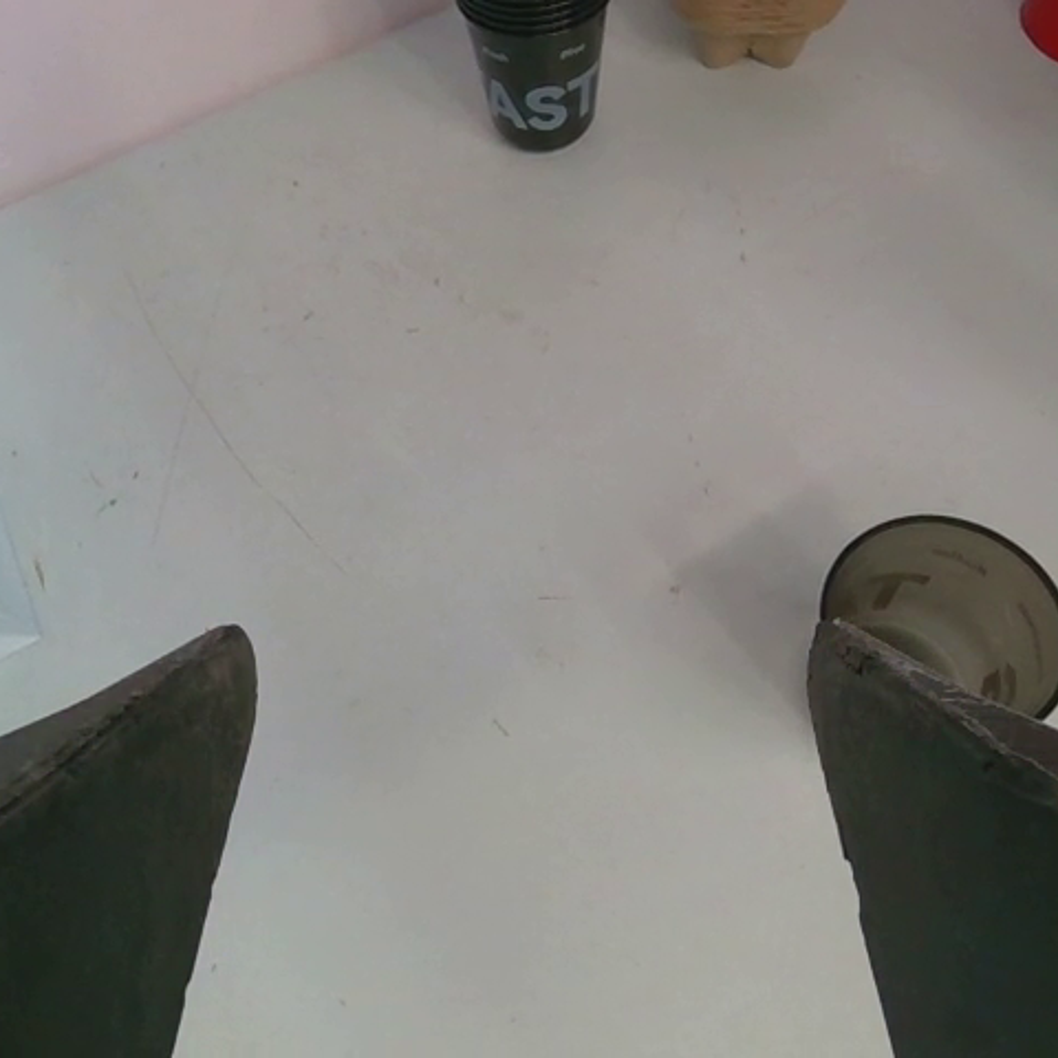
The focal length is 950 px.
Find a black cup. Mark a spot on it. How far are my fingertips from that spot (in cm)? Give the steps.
Where the fingertips would meet: at (530, 646), depth: about 14.9 cm
Black cup: at (558, 89), depth: about 54.4 cm
Ahead = object depth - fingertip depth = 54.4 - 14.9 = 39.5 cm
Right of the fingertips: about 1.2 cm
Down from the fingertips: about -27.4 cm
Total distance = sqrt(ahead^2 + right^2 + down^2) = sqrt(39.5^2 + 1.2^2 + (-27.4)^2) = 48.1 cm
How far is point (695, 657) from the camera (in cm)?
43.6
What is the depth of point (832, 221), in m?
0.553
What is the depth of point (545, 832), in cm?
40.4
